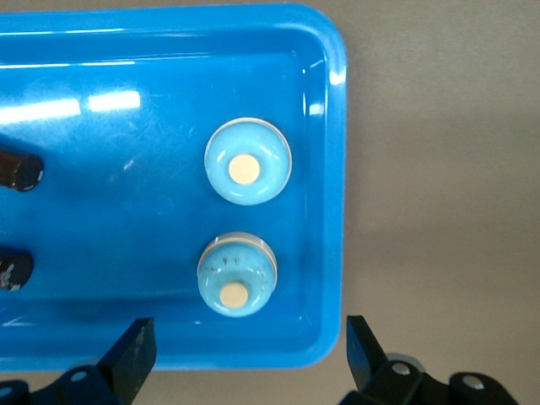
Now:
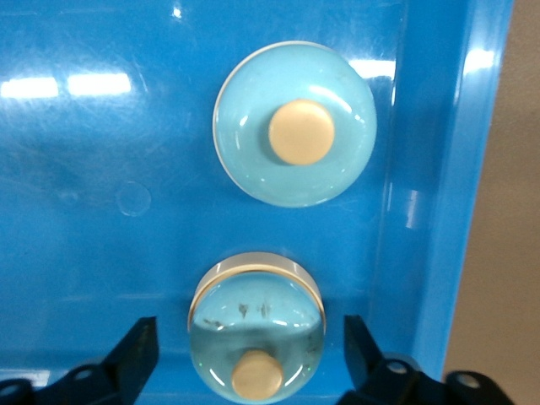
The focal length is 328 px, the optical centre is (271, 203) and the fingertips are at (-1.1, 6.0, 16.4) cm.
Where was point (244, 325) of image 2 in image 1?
[226, 268]
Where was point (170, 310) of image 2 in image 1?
[187, 268]
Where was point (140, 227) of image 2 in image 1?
[168, 220]
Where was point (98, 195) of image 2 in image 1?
[144, 203]
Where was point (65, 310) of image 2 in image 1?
[126, 271]
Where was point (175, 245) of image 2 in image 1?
[188, 229]
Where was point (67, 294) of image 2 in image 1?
[127, 262]
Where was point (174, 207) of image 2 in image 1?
[186, 208]
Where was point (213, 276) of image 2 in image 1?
[210, 245]
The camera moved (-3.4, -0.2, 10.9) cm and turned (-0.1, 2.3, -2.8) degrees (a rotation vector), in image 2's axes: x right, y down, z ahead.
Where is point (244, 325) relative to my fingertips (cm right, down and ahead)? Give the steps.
Match in image 1: (226, 268)
Lens distortion: small
Corrected for the turn = (226, 268) rotated by (0.1, -2.3, 2.8) degrees = (209, 265)
Shift in y = 265 - 325 = -60 px
Pixels from centre = 265 - 203 = 62 px
Depth = (focal length * move down - pixels from centre * move ahead) / shift = (328 * (-0.2) - 62 * 10.9) / (-60) = (-65.6 - 675.8) / (-60) = -741.4 / (-60) = 12.4 cm
Right of the camera = (x - centre x) * depth / focal length = (244 - 271) * 12.4 / 328 = -1.0 cm
Down from the camera = (y - centre y) * depth / focal length = (325 - 203) * 12.4 / 328 = 4.6 cm
From the fingertips = (right, down, depth) - fingertips = (-1.0, 4.6, 12.4) - (-1.1, 6.0, 16.4) = (0.1, -1.4, -4.0) cm
Between the fingers? no
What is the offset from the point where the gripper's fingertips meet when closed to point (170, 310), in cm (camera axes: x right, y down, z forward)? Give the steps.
Match in image 1: (187, 268)
Lens distortion: small
Corrected for the turn = (187, 268) rotated by (0.1, -2.3, 2.8) degrees = (170, 264)
Shift in y = 264 - 310 = -46 px
Pixels from centre = 264 - 203 = 61 px
Depth = (focal length * move down - pixels from centre * move ahead) / shift = (328 * (-0.2) - 61 * 10.9) / (-46) = (-65.6 - 664.9) / (-46) = -730.5 / (-46) = 15.9 cm
Right of the camera = (x - centre x) * depth / focal length = (170 - 271) * 15.9 / 328 = -4.9 cm
Down from the camera = (y - centre y) * depth / focal length = (310 - 203) * 15.9 / 328 = 5.2 cm
From the fingertips = (right, down, depth) - fingertips = (-4.9, 5.2, 15.9) - (-1.1, 6.0, 16.4) = (-3.8, -0.8, -0.5) cm
Between the fingers? maybe
